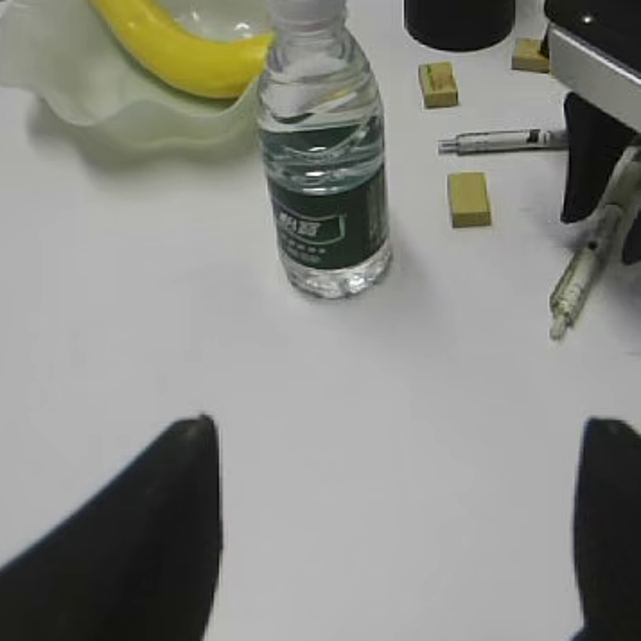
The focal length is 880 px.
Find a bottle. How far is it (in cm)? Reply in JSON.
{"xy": [322, 106], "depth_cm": 36.6}
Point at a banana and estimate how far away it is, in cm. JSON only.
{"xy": [205, 69], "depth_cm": 54.8}
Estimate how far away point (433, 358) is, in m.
0.427
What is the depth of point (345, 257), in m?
0.429
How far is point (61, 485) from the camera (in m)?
0.390
